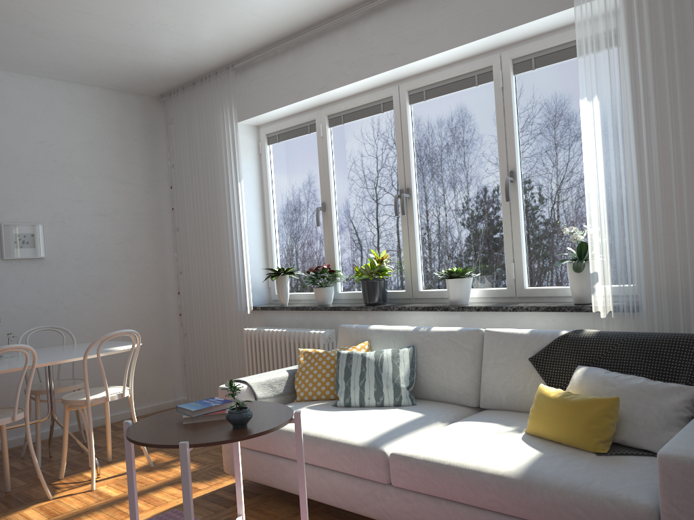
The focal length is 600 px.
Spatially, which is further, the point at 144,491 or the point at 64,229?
the point at 64,229

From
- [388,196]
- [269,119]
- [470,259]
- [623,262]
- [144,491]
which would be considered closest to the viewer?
[623,262]

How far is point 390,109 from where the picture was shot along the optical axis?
4.16 meters

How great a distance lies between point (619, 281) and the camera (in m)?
2.89

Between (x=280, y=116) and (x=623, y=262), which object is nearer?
(x=623, y=262)

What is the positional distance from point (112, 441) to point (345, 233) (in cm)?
237

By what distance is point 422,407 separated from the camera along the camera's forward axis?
309 centimetres

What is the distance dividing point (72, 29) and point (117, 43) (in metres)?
0.35

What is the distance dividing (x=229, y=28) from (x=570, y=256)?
273cm

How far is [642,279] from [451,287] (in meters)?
1.11

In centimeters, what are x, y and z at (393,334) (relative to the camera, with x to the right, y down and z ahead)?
(27, 37, 350)

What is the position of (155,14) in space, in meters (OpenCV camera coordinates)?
(-1.23, -1.64, 3.85)

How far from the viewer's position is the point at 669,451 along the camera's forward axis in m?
1.82

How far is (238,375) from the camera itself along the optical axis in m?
4.99

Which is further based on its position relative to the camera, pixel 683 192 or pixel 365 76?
pixel 365 76

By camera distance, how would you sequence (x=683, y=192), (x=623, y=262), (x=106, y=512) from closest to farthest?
(x=683, y=192)
(x=623, y=262)
(x=106, y=512)

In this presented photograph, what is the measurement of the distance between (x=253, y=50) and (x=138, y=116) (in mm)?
1509

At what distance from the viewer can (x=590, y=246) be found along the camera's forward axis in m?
2.98

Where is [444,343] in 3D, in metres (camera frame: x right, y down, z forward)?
(0.53, 0.39, 3.24)

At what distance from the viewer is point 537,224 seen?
3.49 metres

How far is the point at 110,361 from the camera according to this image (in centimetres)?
520

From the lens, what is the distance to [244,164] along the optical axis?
16.3ft

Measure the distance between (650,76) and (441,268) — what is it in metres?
1.68
